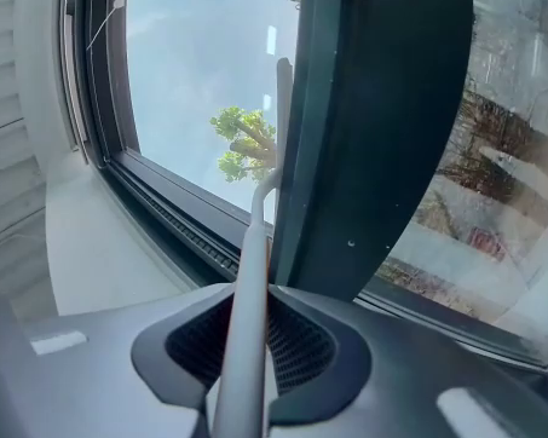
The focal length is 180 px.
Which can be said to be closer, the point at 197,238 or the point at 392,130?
the point at 392,130

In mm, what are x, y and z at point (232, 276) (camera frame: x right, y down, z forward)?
(-60, 87, 264)

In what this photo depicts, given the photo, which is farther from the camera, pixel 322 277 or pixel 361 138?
pixel 322 277

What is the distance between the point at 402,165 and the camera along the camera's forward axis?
94 millimetres

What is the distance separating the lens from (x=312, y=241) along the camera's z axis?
16.1 centimetres

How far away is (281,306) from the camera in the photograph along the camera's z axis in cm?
9.1

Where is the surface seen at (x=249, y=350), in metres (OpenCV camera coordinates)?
(-0.009, 0.056, 0.070)

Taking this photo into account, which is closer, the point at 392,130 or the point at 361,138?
the point at 392,130

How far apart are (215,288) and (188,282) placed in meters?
0.25

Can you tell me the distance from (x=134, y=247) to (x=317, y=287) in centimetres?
37.8

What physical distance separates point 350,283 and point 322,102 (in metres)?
0.15

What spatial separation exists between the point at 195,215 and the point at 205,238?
54 mm

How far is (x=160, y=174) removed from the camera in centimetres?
43.3

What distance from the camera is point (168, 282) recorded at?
297mm

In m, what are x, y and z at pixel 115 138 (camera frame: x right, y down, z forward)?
(-0.596, -0.289, 0.498)

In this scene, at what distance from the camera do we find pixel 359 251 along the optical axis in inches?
5.67

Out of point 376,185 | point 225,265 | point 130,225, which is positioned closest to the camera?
point 376,185

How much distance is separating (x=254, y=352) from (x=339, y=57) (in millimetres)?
167

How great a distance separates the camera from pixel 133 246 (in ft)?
1.11

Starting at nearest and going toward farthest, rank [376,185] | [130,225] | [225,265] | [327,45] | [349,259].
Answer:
[327,45], [376,185], [349,259], [225,265], [130,225]

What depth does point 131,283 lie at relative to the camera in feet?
0.91

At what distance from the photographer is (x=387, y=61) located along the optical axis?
0.07 metres

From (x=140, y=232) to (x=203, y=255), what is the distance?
21.3 centimetres
